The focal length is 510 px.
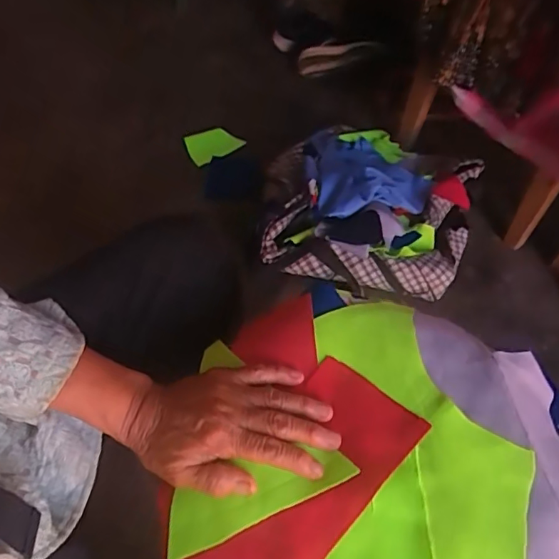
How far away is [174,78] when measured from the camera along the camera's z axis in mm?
1628

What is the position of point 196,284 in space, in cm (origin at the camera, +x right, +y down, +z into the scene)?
(-18.6, 1.2, 114.5)

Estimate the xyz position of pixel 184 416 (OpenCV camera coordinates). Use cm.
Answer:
(-7.2, 10.3, 38.6)

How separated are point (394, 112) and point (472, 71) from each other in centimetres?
46.2

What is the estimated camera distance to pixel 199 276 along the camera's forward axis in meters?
1.137

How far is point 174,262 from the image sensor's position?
115.3cm

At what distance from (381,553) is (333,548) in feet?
0.109

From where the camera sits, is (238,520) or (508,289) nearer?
(238,520)

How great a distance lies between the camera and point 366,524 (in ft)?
1.180

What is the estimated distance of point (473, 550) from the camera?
1.147ft

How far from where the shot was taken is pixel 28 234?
1.326 meters

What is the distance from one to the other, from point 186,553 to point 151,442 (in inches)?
3.21

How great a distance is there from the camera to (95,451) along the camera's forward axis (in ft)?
1.401

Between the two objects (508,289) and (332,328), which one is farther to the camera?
(508,289)

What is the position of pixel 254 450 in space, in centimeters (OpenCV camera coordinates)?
(-1.8, 12.5, 37.3)

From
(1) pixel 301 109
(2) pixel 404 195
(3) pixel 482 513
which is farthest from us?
(1) pixel 301 109

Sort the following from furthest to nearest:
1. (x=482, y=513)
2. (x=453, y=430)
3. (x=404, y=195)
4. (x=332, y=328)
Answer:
1. (x=404, y=195)
2. (x=332, y=328)
3. (x=453, y=430)
4. (x=482, y=513)

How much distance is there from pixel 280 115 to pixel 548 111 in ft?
2.488

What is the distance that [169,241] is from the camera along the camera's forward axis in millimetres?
1150

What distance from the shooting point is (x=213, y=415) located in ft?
1.250

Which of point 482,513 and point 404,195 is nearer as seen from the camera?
point 482,513

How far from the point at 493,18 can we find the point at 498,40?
1.33 inches

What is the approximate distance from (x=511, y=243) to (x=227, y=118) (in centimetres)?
90.1
